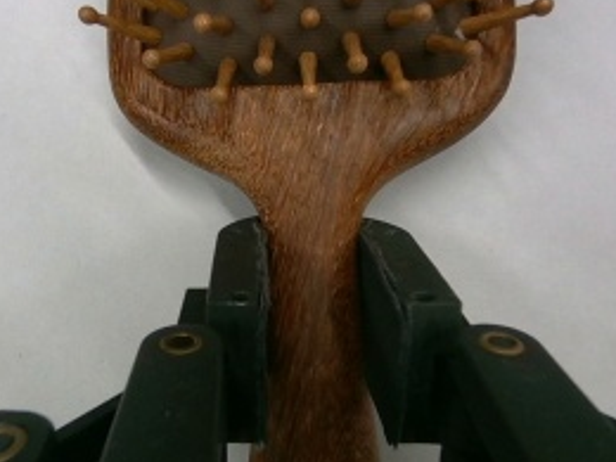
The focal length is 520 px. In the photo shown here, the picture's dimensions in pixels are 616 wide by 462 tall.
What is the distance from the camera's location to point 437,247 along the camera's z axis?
11.6cm

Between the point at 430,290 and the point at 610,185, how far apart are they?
0.072m

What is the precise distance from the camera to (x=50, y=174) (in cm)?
11.1

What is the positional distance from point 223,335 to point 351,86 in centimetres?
4.8

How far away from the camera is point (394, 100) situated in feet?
0.297

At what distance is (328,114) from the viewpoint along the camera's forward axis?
0.090m

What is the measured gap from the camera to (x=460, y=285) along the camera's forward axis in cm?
11.5

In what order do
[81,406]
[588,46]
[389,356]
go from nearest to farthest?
[389,356], [81,406], [588,46]

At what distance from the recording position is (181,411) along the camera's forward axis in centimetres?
5.5

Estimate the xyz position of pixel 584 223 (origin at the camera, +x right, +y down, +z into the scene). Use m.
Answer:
(0.061, -0.002, 0.120)

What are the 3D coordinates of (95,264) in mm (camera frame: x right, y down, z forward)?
(-46, 7, 109)

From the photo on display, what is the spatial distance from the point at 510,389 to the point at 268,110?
58 millimetres

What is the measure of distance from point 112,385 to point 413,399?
0.064 meters

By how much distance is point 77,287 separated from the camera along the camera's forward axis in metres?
0.107

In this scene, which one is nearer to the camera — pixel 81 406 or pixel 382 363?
pixel 382 363

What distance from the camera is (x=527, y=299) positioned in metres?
0.115

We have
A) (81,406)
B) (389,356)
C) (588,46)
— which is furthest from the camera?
(588,46)

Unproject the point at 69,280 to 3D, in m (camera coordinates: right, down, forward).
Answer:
(-0.052, 0.011, 0.108)

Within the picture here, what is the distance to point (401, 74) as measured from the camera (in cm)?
8.8

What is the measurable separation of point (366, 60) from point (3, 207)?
0.275 feet

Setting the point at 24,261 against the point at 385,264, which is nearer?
the point at 385,264
